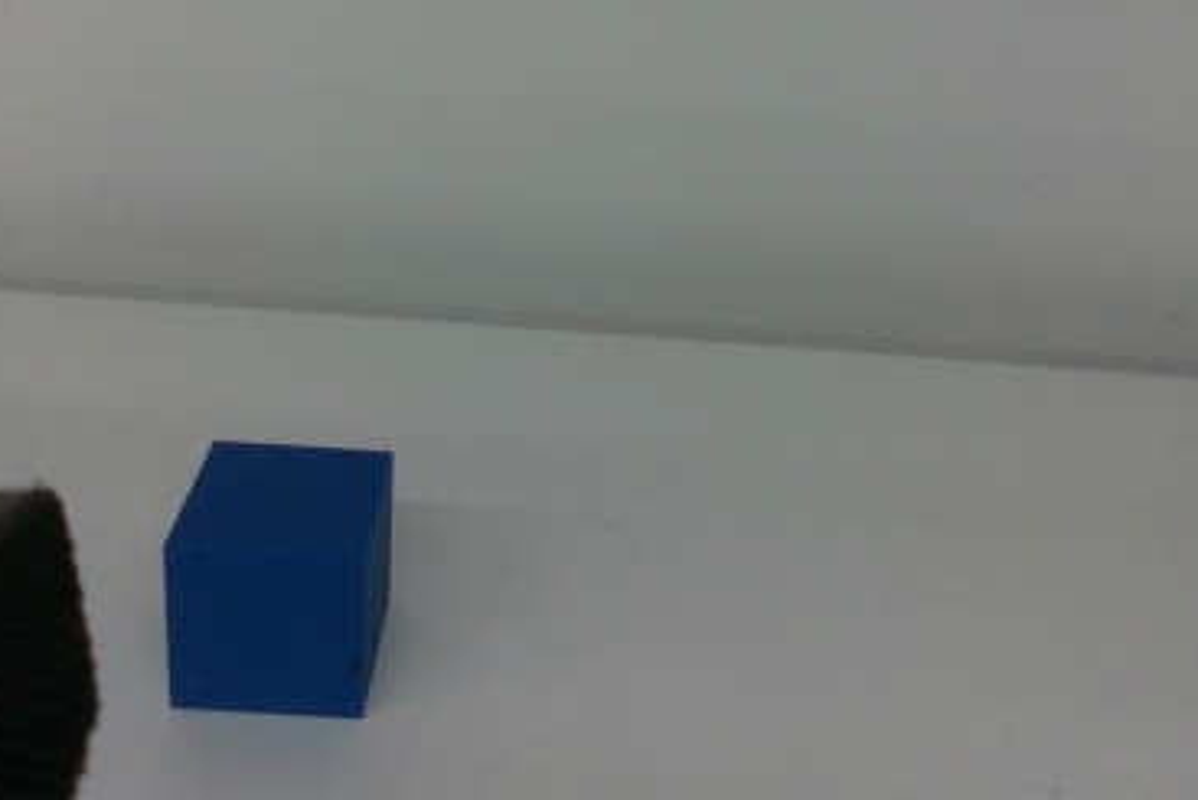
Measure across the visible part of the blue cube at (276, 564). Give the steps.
Physical span ≈ 7.0 cm
Edge pixels: (268, 714), (284, 446)
Span in pixels = √((284 − 268)² + (714 − 446)²) = 268 px
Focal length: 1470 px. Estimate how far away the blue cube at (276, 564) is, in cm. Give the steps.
Distance = focal length × physical span ÷ span in pixels = 1470 × 7.0 ÷ 268 = 38.4 cm
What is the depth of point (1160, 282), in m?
0.663
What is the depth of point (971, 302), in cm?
66.7
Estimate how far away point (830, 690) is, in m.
0.417
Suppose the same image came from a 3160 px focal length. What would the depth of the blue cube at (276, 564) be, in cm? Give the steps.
Distance = focal length × physical span ÷ span in pixels = 3160 × 7.0 ÷ 268 = 82.5 cm
